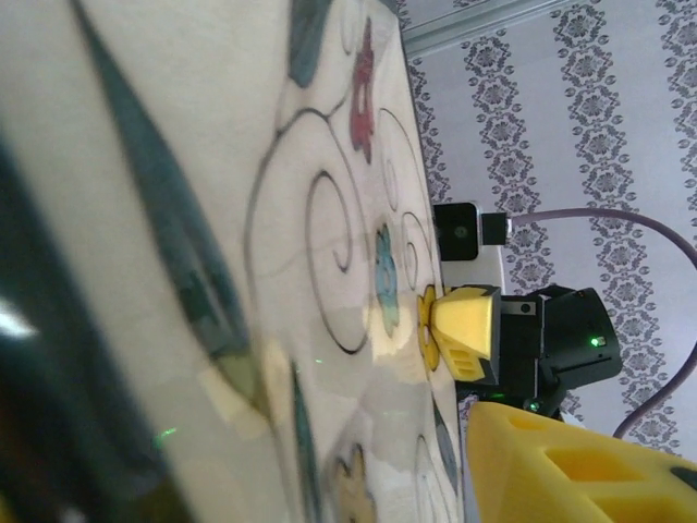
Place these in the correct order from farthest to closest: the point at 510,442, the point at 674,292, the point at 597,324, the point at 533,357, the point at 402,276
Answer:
1. the point at 674,292
2. the point at 597,324
3. the point at 533,357
4. the point at 402,276
5. the point at 510,442

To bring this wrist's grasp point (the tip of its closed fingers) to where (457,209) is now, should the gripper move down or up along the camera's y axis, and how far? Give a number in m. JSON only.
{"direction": "up", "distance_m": 0.073}

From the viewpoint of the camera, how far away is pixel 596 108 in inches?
25.55

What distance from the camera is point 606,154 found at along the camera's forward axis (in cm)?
65.5

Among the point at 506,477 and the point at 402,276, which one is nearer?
the point at 506,477

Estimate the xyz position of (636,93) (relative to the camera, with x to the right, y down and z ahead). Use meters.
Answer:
(0.440, -0.256, 0.631)

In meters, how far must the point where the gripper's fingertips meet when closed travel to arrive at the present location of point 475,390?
0.198

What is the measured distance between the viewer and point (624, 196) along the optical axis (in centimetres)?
65.8

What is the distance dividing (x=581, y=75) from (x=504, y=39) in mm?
129

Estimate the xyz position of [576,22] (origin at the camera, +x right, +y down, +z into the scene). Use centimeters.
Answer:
(35.4, -36.4, 63.6)

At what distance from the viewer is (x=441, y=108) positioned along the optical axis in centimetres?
71.0

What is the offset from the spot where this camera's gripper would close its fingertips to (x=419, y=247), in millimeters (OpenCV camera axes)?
(39, -43, 126)

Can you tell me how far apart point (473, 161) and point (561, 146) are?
135 mm

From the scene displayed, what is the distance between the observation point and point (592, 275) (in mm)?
687

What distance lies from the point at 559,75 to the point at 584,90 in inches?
1.74

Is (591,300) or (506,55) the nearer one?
(591,300)

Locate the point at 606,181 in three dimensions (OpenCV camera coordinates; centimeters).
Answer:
(41.3, -13.0, 66.2)

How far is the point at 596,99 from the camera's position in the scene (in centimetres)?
64.7

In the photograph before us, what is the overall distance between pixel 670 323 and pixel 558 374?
481 mm

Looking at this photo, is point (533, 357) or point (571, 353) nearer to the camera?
point (533, 357)

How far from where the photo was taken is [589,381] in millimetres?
336

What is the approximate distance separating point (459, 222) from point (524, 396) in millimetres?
121

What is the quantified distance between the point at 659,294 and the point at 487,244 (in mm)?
545

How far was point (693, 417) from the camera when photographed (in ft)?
2.236

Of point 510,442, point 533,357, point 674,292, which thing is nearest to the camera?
point 510,442

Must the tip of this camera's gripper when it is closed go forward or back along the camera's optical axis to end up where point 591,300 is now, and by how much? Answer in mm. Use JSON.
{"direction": "forward", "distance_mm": 233}

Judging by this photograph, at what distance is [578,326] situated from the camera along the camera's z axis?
12.71 inches
